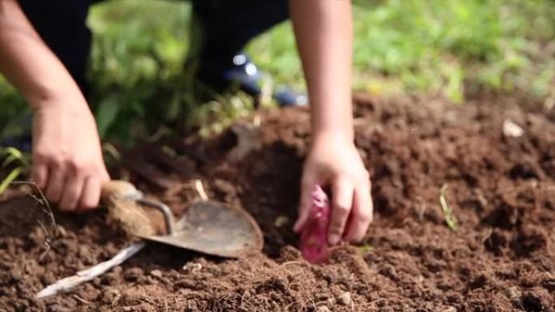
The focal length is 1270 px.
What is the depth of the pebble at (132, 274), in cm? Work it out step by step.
Endpoints: (124, 273), (143, 273)
True span ~ 2.1 cm
Apparent span = 143 - 124 = 19 px
Distance = focal length * true span / apparent span = 1270 * 2.1 / 19 = 140.4 cm
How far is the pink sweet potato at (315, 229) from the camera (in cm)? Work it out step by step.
Endpoints: (317, 185), (315, 263)
True span ~ 9.0 cm
Apparent span = sqrt((317 - 315)**2 + (263 - 185)**2) = 78 px
Distance = focal length * true span / apparent span = 1270 * 9.0 / 78 = 146.5 cm
